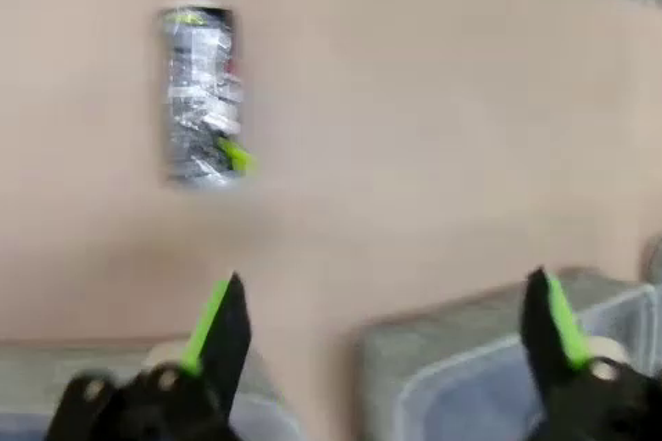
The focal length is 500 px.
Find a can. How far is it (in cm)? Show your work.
Location: (207, 158)
Edge pixels: (197, 0), (210, 187)
Apparent span = sqrt((210 - 197)^2 + (187 - 0)^2) = 187 px
True span: about 11.3 cm
Depth = focal length * true span / apparent span = 500 * 11.3 / 187 = 30.2 cm
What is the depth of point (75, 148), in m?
0.296
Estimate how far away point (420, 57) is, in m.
0.398
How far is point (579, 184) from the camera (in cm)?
45.9
